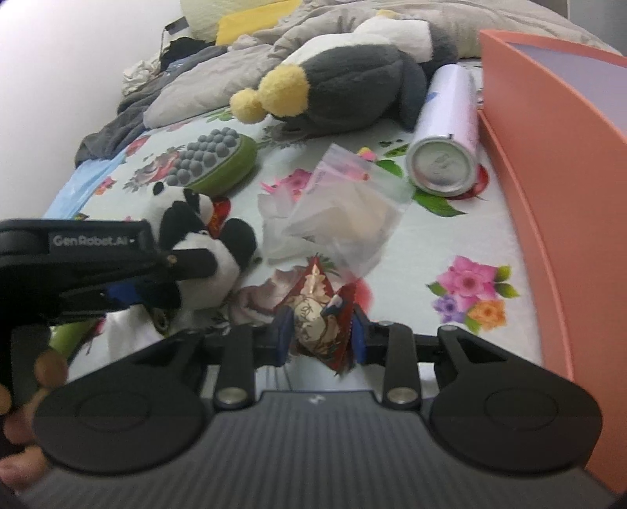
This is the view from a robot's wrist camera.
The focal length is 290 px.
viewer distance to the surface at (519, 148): 16.3 cm.
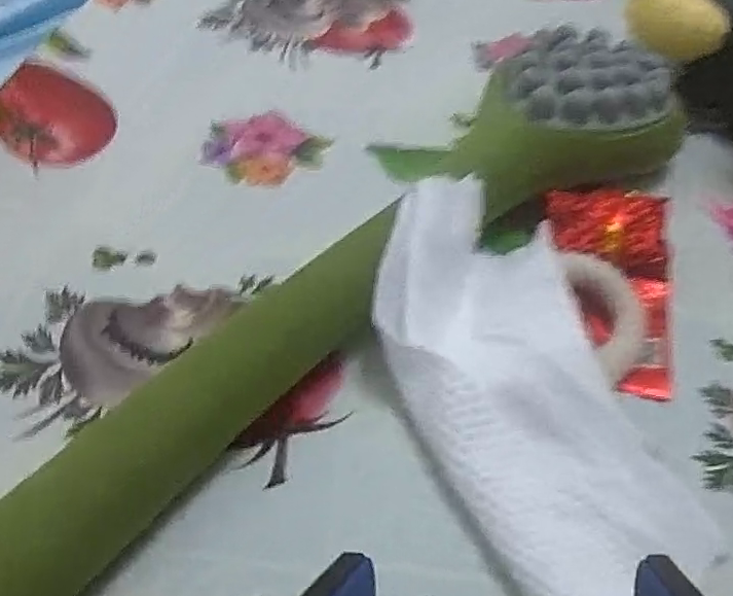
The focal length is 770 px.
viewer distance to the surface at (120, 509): 20.6 cm.
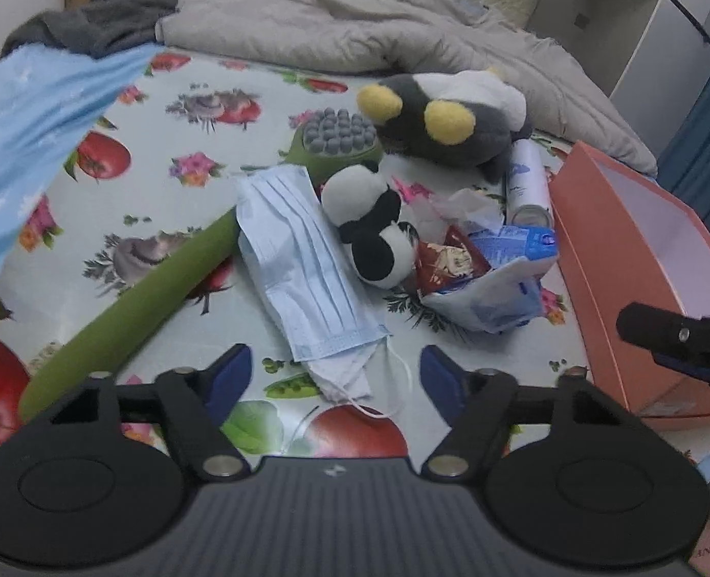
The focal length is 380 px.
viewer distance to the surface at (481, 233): 34.6 cm.
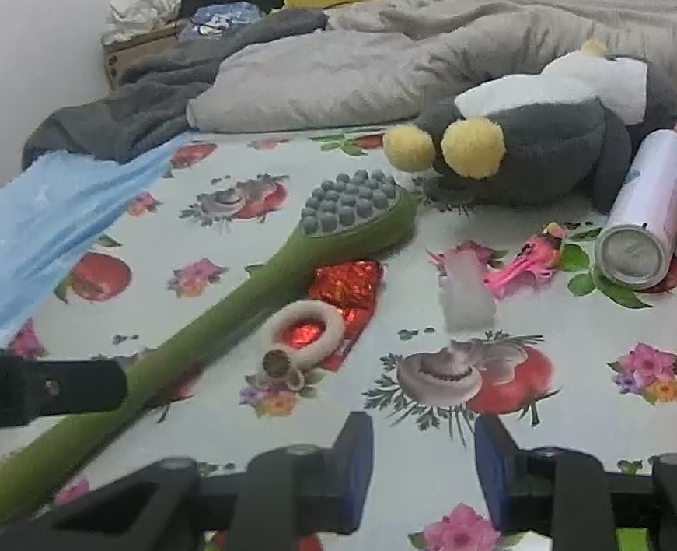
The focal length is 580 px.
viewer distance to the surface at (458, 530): 28.1 cm.
